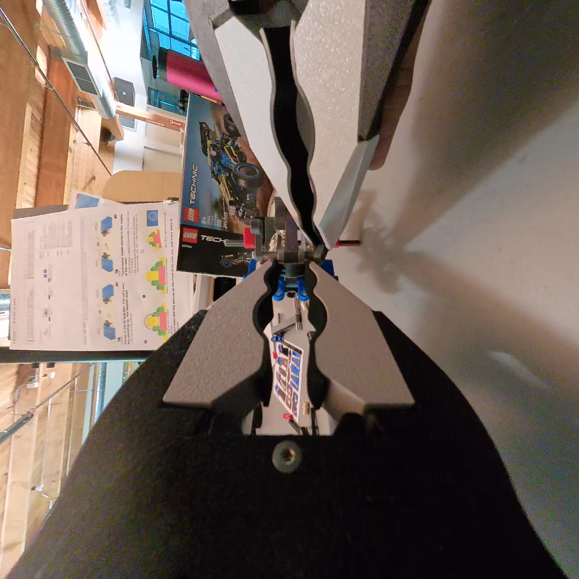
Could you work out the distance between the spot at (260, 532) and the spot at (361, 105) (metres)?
0.112

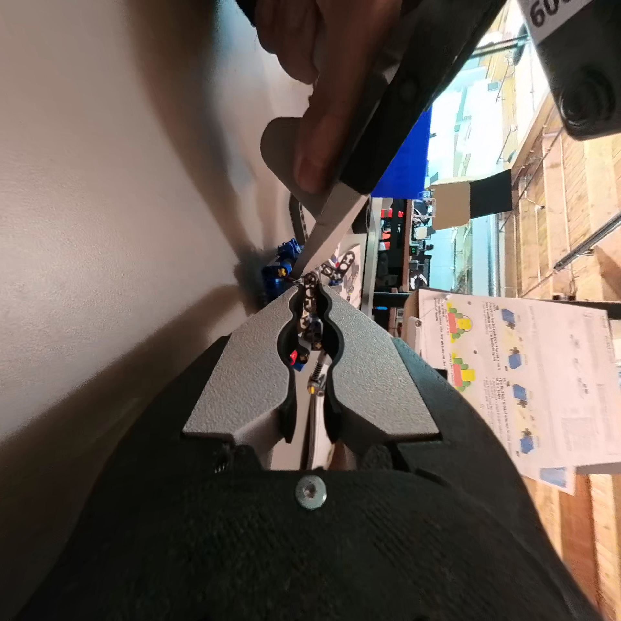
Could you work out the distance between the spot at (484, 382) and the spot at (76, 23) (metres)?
0.545

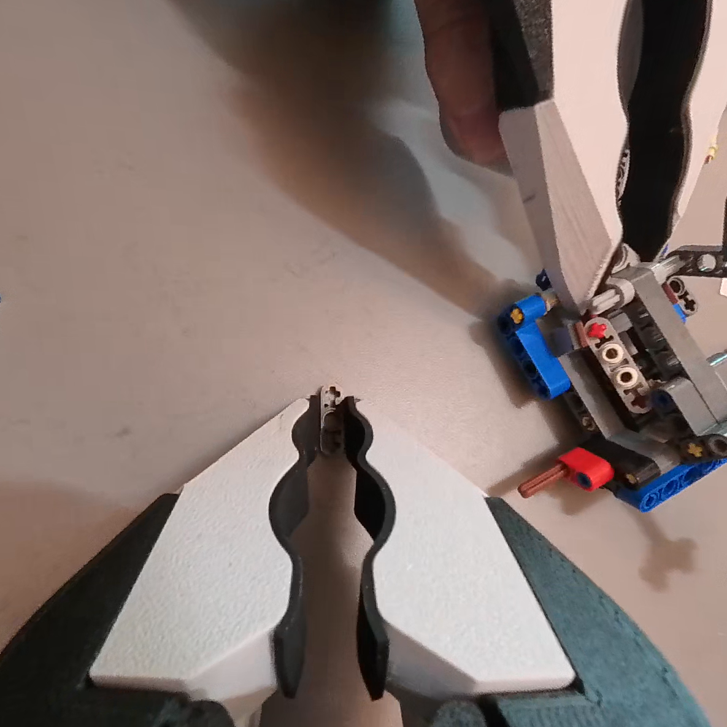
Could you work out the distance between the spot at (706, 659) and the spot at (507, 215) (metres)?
0.168

